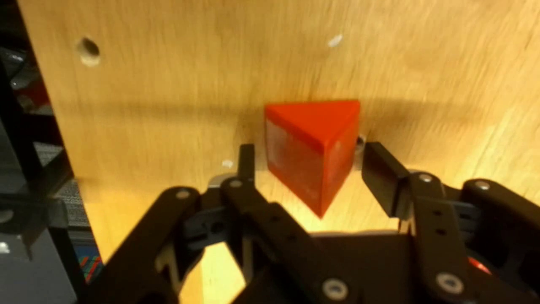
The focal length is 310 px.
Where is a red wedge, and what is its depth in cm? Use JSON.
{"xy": [314, 152], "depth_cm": 13.1}
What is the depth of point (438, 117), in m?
0.15
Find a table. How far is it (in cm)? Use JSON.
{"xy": [190, 63], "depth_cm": 13.9}
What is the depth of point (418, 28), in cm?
12.8
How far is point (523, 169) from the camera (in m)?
0.16
